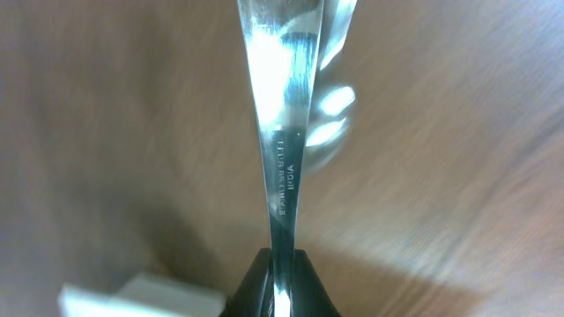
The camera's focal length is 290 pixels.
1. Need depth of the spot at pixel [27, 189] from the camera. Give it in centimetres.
23.0 centimetres.
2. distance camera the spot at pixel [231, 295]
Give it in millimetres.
247 millimetres.
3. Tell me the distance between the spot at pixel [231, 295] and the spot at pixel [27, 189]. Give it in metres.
0.188 metres.
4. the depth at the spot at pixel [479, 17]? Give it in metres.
0.139 metres.
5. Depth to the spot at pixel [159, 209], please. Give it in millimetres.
218 millimetres.
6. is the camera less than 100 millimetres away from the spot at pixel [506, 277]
No.
